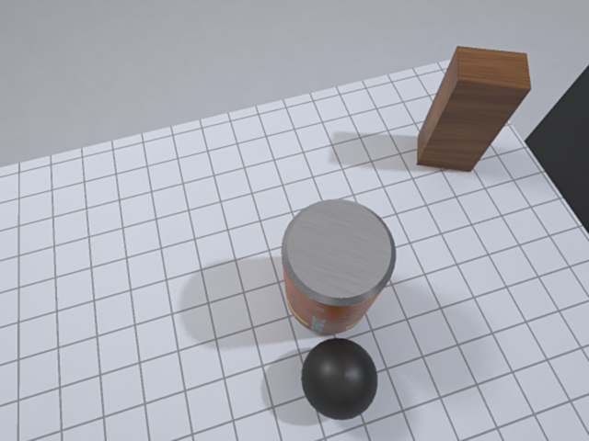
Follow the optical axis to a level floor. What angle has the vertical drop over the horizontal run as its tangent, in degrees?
64
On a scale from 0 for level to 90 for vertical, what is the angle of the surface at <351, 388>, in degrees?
21
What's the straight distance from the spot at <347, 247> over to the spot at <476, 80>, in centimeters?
17.1
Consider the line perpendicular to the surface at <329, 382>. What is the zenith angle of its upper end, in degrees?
21
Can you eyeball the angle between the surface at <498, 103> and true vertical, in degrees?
0
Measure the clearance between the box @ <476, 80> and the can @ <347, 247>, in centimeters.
12.9
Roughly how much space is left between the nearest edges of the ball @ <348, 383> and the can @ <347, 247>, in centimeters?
0.7
